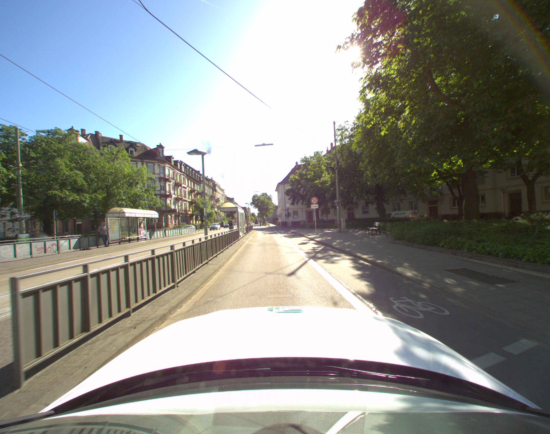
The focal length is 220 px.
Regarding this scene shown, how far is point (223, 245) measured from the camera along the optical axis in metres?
10.5

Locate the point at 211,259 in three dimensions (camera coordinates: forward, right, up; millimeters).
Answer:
(8463, -2392, -1581)

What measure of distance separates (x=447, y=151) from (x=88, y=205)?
31073 millimetres

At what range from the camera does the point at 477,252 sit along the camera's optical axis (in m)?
6.34

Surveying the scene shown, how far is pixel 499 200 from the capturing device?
26.4 m

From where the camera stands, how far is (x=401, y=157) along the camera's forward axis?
6.53 meters

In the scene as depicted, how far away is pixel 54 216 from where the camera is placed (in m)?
24.4

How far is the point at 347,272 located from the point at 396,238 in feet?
19.2

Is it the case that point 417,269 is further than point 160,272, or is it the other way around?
point 417,269

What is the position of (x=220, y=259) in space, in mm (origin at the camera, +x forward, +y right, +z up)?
(8343, -2019, -1588)

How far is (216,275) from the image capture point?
6.22 metres

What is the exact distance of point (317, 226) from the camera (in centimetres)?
2917

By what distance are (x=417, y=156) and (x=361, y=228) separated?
15.2m

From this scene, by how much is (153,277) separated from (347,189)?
22181mm

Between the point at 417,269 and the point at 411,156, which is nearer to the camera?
the point at 417,269

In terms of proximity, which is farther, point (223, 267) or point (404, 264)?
point (223, 267)

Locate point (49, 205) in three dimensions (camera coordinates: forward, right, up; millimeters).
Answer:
(24445, -23910, 1167)

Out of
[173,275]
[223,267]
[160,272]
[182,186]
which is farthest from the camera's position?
[182,186]

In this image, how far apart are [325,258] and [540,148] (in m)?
6.38

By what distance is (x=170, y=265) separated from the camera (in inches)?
188

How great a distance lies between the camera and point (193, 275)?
5.86 metres

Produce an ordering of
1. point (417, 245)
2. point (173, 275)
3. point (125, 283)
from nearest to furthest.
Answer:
point (125, 283)
point (173, 275)
point (417, 245)

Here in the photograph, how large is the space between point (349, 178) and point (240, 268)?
1750 cm
